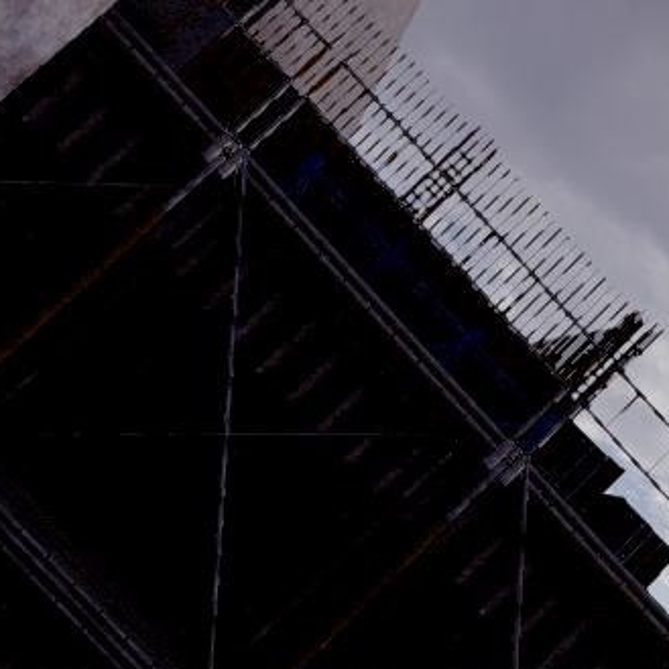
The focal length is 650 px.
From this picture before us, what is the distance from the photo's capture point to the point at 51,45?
7.82 feet

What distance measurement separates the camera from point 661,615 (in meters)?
6.56

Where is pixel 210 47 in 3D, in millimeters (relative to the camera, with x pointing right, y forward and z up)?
(-2464, 13007, 5478)

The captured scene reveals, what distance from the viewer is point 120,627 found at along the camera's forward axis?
5.82 m

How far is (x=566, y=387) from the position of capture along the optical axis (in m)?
6.62

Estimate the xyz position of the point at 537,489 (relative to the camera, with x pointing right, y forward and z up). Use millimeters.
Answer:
(1956, 6468, -1548)

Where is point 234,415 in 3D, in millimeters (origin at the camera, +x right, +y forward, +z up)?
(-1216, 7705, -1021)

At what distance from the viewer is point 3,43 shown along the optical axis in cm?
216

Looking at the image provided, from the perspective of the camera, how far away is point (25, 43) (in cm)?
226

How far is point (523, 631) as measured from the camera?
26.0 feet

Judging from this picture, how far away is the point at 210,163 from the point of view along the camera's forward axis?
621 cm

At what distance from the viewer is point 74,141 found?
759cm
